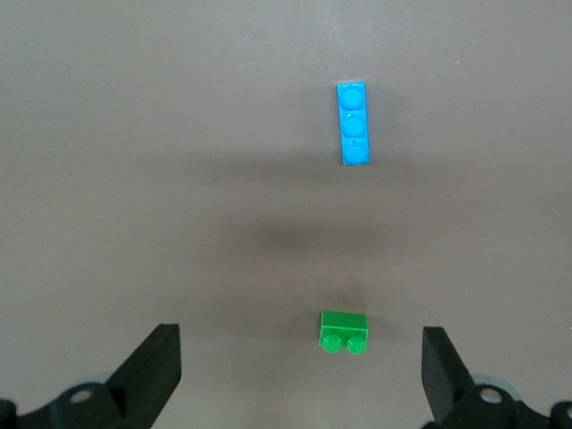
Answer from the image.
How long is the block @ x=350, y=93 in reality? 9 centimetres
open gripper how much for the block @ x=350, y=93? 3 centimetres
